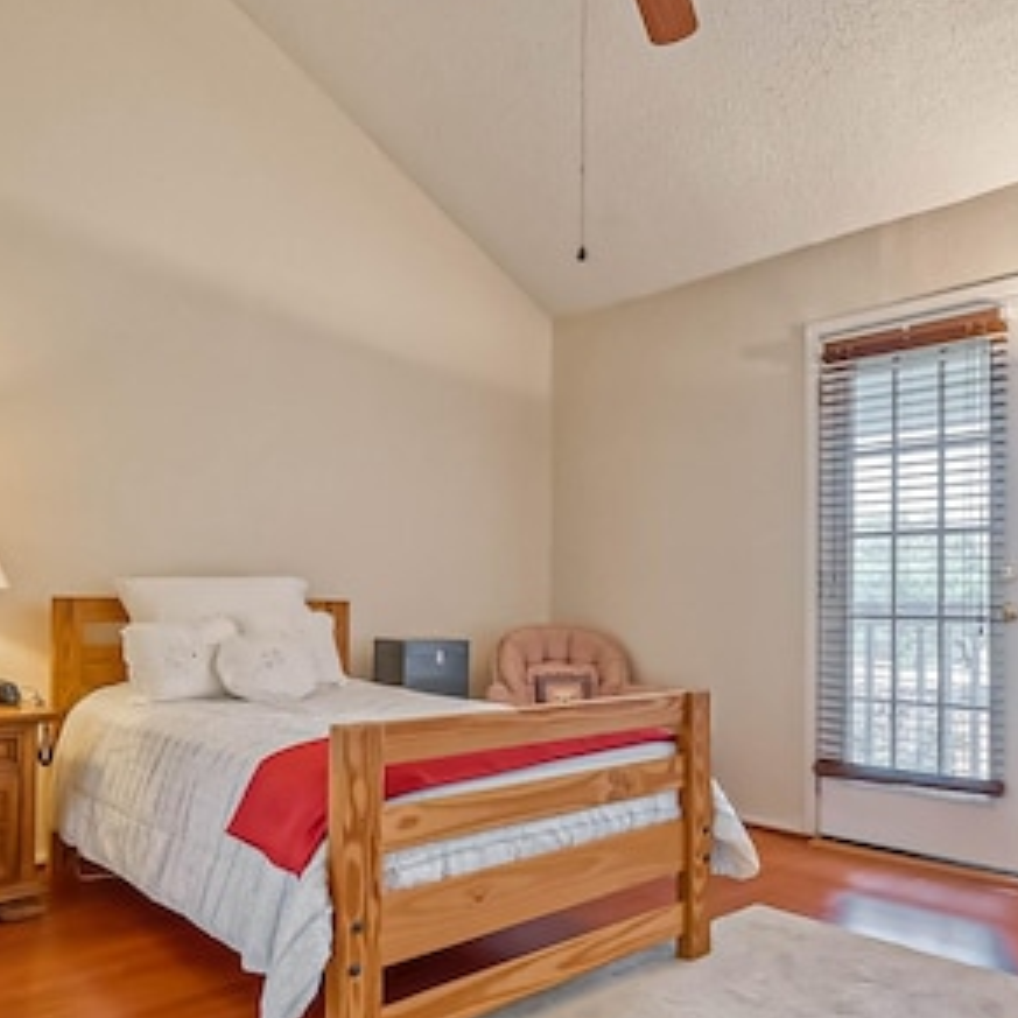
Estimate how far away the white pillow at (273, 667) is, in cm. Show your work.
Edges: (214, 667), (317, 667)
Physical size ≈ 35.9 cm
Size in the image = 317 − 214 = 103 px
Focal length ≈ 980 px
Distance from the camera = focal length × physical size ÷ size in the image = 980 × 35.9 ÷ 103 = 341.6 cm
